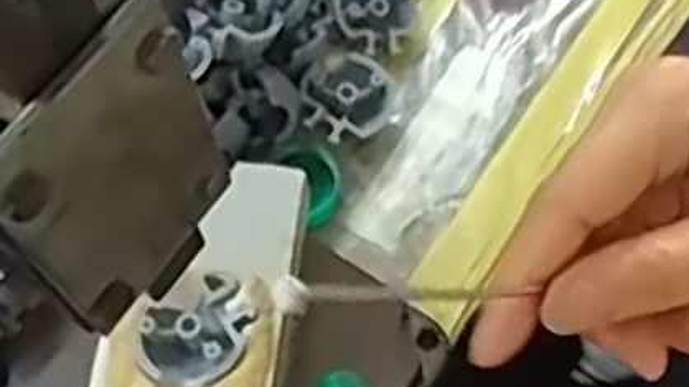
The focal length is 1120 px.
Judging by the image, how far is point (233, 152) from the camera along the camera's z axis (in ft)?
1.48

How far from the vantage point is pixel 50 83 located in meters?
0.21

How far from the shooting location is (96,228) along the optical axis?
254 millimetres

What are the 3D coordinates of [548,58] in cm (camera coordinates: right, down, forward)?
(8.9, -5.9, 48.1)

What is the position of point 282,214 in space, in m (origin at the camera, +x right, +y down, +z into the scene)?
(-0.021, 0.007, 0.400)

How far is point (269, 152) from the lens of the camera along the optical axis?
0.46 m

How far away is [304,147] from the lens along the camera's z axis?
45.5 cm

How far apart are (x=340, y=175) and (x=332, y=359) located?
8.6cm

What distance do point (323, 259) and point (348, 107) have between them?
73mm

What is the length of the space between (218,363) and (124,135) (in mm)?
150

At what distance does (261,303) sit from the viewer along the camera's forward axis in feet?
1.25

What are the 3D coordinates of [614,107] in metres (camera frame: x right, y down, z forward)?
(0.069, -0.022, 0.282)

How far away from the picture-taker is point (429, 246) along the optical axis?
0.45 m

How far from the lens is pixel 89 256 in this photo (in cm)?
25.9

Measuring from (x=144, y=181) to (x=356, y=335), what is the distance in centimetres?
16.1

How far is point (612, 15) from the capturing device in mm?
484

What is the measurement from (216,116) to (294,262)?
0.08m
